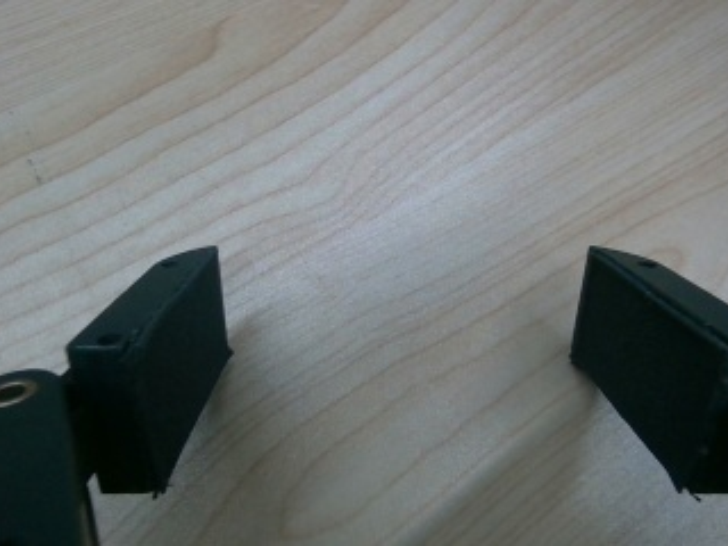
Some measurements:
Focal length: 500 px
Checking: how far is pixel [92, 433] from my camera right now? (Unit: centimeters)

About 6.3 centimeters from the camera.

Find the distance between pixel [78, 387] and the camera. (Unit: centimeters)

Estimated at 6.1 centimeters.

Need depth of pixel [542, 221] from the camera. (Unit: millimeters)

Close to 117 millimeters.

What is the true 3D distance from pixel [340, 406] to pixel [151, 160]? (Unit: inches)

~3.1 inches

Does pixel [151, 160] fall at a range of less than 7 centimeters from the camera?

no

